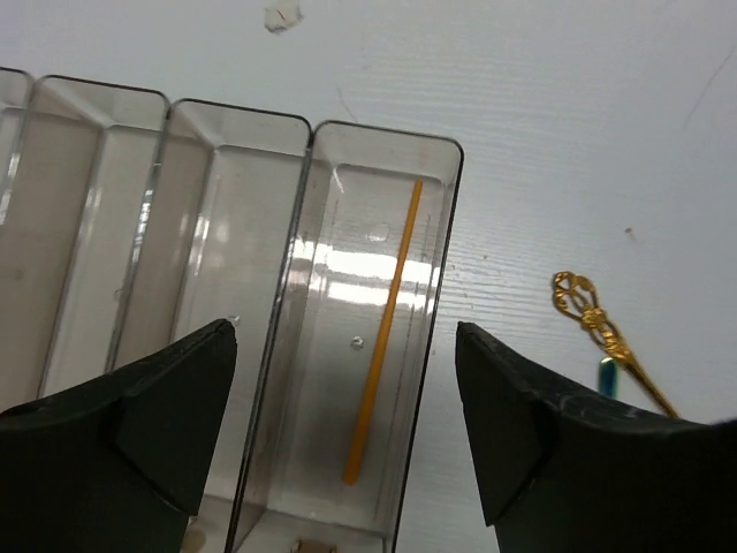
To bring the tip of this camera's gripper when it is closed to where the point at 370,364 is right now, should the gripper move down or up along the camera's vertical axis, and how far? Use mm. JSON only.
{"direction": "down", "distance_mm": 35}

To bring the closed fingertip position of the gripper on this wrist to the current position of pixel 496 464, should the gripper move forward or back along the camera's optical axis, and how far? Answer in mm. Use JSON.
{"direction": "back", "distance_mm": 46}

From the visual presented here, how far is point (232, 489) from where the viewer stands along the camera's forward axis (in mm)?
278

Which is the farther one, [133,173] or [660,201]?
[133,173]

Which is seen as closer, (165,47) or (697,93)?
(697,93)

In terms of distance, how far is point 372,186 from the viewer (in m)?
0.288

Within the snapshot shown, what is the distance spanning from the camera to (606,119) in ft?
0.923

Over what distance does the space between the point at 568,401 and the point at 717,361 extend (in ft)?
0.833

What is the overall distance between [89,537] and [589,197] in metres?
0.292

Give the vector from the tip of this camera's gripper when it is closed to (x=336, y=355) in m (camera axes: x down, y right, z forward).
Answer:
(0.029, -0.009, 0.131)

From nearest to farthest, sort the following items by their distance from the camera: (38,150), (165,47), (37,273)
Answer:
(38,150) → (37,273) → (165,47)

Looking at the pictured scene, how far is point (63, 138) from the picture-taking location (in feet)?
0.917

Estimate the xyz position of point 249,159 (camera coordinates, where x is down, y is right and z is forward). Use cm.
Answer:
(-7.9, -7.2, 29.5)

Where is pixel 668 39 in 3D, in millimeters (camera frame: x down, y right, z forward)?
(-152, 195, 283)

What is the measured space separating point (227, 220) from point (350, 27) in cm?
15.3

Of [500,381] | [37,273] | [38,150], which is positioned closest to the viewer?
[500,381]

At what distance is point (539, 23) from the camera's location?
0.290 m

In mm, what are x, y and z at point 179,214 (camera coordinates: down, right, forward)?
(-41, -113, 281)

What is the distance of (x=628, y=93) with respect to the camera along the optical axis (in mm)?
282

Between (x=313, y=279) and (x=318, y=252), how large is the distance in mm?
17

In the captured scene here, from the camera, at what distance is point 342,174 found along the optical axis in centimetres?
29.0

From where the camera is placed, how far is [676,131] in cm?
27.7

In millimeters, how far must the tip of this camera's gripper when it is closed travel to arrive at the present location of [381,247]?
141

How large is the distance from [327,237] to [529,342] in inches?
5.50

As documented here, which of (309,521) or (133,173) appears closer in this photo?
(309,521)

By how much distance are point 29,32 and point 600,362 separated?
44.1 cm

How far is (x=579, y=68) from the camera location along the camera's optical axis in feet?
0.936
